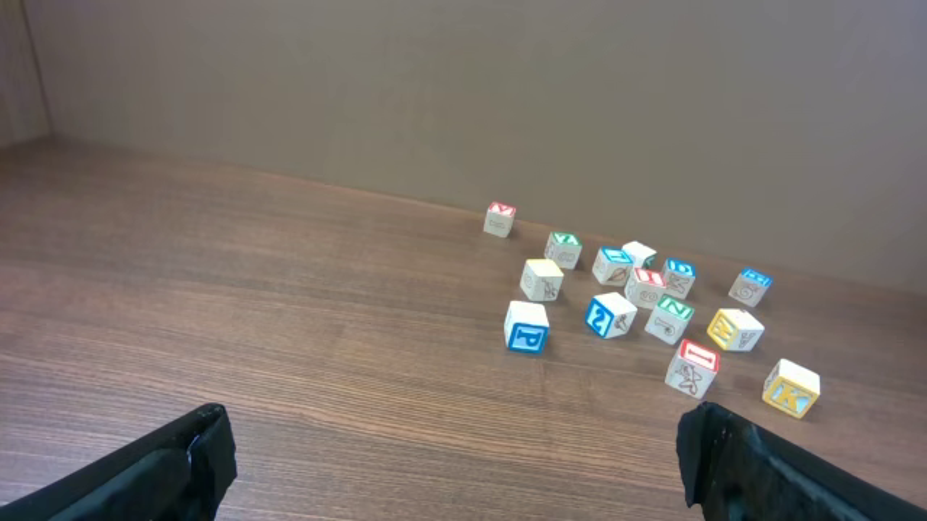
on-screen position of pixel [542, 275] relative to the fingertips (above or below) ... above
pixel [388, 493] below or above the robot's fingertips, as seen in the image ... below
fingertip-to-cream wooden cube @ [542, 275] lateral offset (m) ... 0.07 to the right
